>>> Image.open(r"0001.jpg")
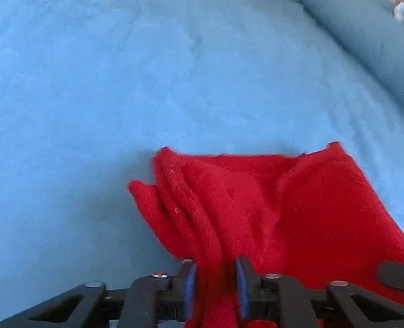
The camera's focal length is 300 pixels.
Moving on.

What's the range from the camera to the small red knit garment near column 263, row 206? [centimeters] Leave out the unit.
21.7
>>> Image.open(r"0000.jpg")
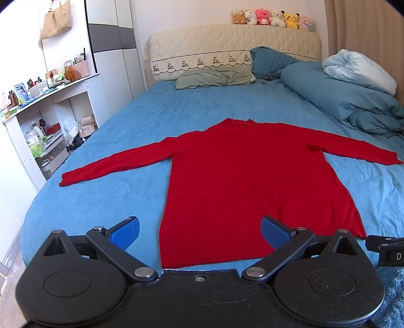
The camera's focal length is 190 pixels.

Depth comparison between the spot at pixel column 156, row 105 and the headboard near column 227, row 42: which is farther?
headboard near column 227, row 42
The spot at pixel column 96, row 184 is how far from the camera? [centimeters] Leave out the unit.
46.4
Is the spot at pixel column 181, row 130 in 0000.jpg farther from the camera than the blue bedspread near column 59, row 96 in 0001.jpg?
yes
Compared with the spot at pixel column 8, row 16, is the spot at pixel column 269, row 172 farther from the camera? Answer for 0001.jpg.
no
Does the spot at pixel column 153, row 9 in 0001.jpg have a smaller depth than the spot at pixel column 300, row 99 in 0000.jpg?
yes
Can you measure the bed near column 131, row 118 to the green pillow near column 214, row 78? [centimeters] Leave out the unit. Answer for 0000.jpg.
76.2
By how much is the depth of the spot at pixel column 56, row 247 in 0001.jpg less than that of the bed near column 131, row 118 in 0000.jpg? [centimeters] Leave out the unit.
68.4
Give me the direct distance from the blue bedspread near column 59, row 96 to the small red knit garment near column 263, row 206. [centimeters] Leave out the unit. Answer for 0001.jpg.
23.0
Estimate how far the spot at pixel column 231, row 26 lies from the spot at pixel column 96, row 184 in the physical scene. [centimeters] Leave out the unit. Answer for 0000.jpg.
176.7
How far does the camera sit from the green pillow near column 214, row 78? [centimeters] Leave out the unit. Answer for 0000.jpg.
127.9
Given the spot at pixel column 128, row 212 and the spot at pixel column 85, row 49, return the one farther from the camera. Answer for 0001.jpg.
spot at pixel column 85, row 49
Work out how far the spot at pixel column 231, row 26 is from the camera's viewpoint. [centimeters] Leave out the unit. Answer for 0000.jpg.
132.5
